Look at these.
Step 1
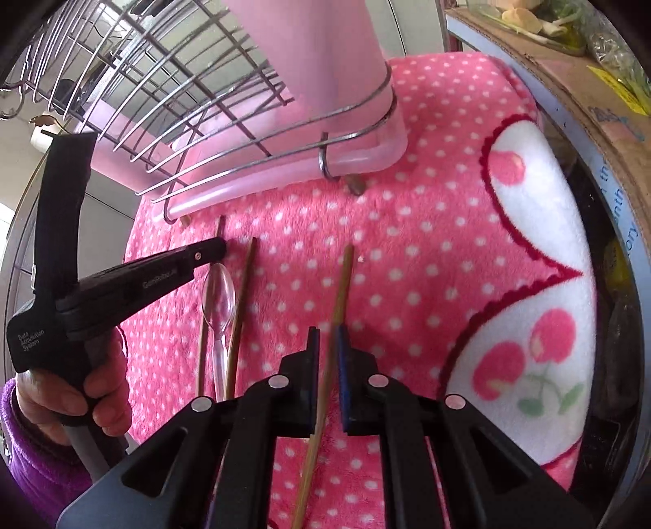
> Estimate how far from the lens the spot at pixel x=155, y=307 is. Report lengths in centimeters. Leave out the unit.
22.1
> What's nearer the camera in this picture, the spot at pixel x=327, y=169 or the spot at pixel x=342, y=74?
spot at pixel x=342, y=74
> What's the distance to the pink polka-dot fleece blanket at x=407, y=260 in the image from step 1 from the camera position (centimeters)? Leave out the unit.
13.9
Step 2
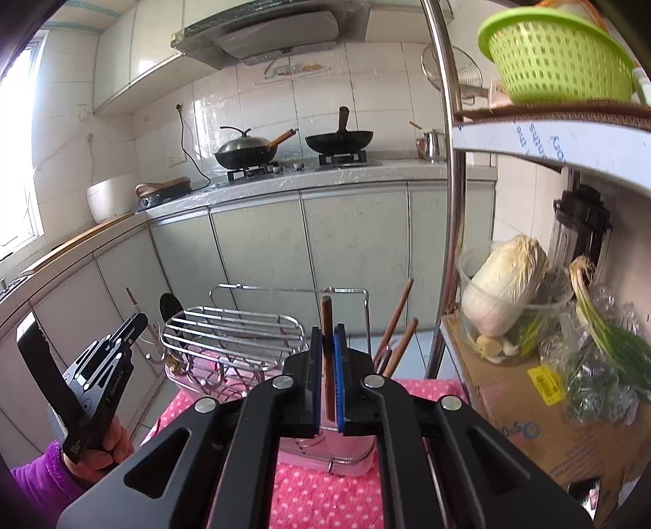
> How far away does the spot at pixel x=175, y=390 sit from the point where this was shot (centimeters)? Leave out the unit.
93.2
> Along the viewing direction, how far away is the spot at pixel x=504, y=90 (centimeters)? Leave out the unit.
22.1
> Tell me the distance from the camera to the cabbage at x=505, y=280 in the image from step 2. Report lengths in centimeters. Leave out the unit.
33.0
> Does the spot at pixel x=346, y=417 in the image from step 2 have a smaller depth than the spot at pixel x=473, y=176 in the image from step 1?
yes
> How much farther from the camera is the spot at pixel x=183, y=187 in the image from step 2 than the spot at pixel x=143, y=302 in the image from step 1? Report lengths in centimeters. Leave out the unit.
98.2
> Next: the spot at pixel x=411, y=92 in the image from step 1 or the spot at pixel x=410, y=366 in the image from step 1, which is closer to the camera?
spot at pixel x=410, y=366 in the image from step 1
